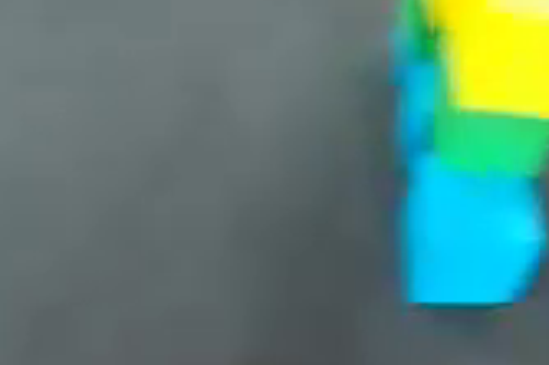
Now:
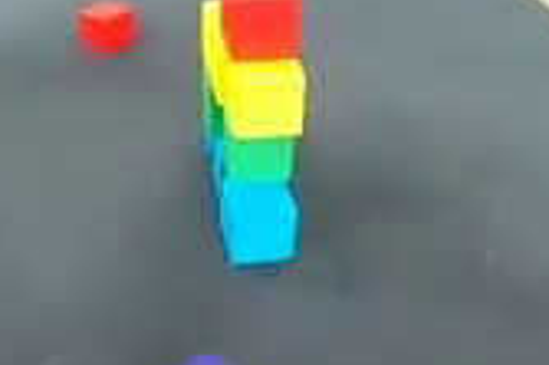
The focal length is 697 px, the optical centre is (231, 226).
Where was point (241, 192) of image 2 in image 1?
[453, 185]
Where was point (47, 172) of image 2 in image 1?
[152, 77]
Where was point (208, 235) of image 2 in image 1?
[387, 231]
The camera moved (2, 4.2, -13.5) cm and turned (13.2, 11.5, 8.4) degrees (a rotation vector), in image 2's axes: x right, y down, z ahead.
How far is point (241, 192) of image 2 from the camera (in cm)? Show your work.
Same point in image 1: (453, 185)
Lens distortion: too large to triangulate
Depth ≈ 31.6 cm
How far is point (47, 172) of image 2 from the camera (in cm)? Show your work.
Same point in image 1: (152, 77)
Lens distortion: small
Without the rotation = (152, 77) rotated by (-13.2, -11.5, -8.4) degrees = (-2, 261)
Disparity in y = 261 − 172 = 89 px
Pixels from centre = 261 − 226 = 35 px
Depth = (focal length × move down − pixels from centre × move ahead) ÷ disparity = (697 × 4.2 − 35 × (-13.5)) ÷ 89 = (2927.4 − (-472.5)) ÷ 89 = 3399.9 ÷ 89 = 38.2 cm
